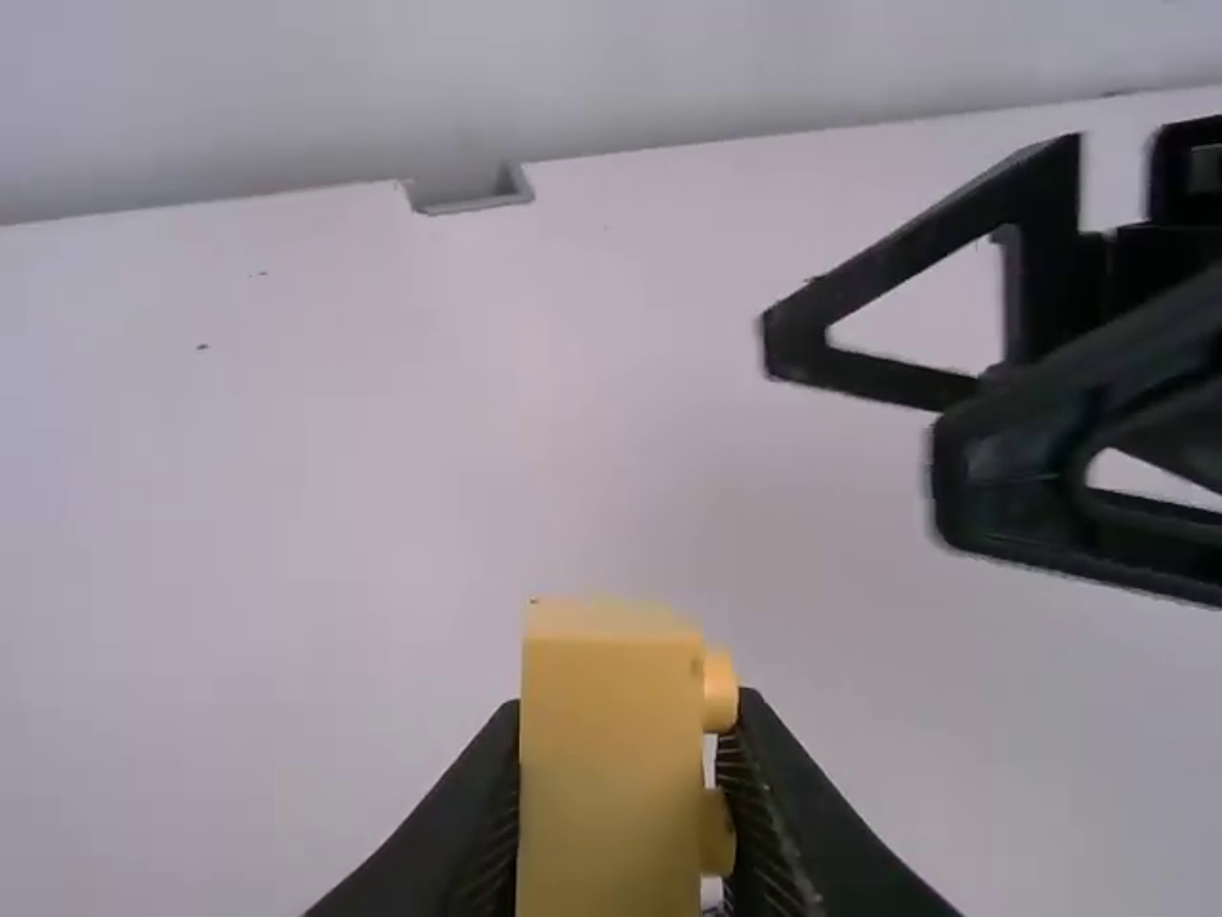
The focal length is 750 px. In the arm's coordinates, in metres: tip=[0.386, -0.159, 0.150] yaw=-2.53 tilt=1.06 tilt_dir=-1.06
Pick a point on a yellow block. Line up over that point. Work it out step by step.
Yellow block: at (611, 765)
Where the gripper would land: (631, 736)
Error right in the image ≈ -0.005 m
Error up in the image ≈ -0.007 m
Image right, in the arm's axes = (cos(yaw), sin(yaw)) = (cos(-2.53), sin(-2.53)) = (-0.819, -0.574)
Image up, in the arm's axes = (-sin(yaw), cos(yaw)) = (0.574, -0.819)
Move = error right · image right + error up · image up = -0.005 · (-0.819, -0.574) + (-0.007) · (0.574, -0.819) = (0.000, 0.009) m
Goal = tip + move = (0.386, -0.159) + (0.000, 0.009) = (0.386, -0.150) m
Length of the move = √(0.000² + 0.009²) = 0.009 m
Lined up to begin with (within 0.02 m)? 0.009 < 0.02, so yes
